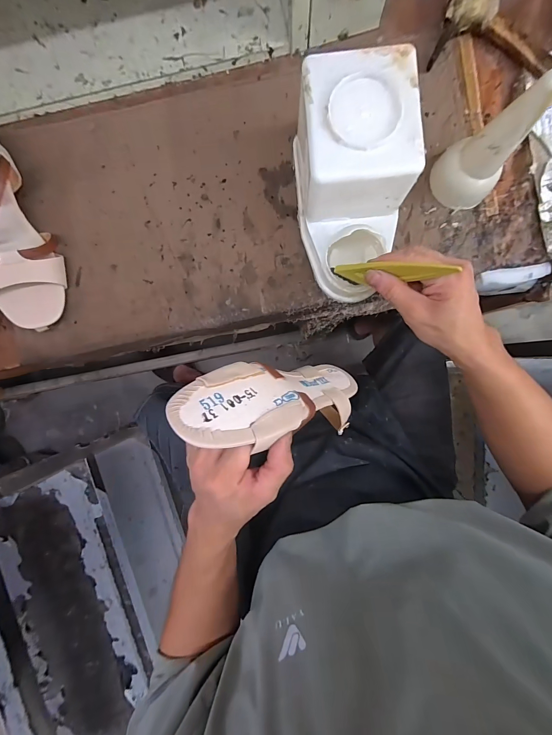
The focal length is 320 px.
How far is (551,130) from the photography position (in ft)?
1.23

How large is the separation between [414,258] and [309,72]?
0.19 meters

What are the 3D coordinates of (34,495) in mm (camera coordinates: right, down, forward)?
(-508, 270, 678)

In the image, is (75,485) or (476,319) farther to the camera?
(75,485)

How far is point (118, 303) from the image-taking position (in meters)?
0.40

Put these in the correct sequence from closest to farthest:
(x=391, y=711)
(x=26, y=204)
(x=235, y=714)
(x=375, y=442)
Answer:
1. (x=391, y=711)
2. (x=235, y=714)
3. (x=26, y=204)
4. (x=375, y=442)

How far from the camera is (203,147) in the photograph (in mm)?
396

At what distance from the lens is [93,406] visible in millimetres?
1144

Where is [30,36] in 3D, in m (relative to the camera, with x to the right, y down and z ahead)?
(-0.298, -0.403, 0.392)

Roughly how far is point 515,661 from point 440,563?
0.08 metres

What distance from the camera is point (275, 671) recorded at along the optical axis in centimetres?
24.0

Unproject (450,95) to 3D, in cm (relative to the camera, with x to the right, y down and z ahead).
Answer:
(20.6, -32.3, 38.2)

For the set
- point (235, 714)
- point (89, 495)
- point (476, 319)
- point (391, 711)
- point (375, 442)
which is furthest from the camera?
point (89, 495)

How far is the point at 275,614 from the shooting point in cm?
27.8

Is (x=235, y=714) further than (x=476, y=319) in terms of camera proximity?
No

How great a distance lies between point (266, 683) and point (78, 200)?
1.711 ft

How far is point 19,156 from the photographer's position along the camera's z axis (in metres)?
0.39

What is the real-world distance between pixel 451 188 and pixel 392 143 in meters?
0.14

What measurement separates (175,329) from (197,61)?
0.32 meters

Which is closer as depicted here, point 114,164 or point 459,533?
point 459,533

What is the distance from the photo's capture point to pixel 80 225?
398 mm

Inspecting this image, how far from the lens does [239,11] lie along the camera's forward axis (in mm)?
385

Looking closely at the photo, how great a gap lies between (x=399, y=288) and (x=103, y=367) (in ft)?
2.94
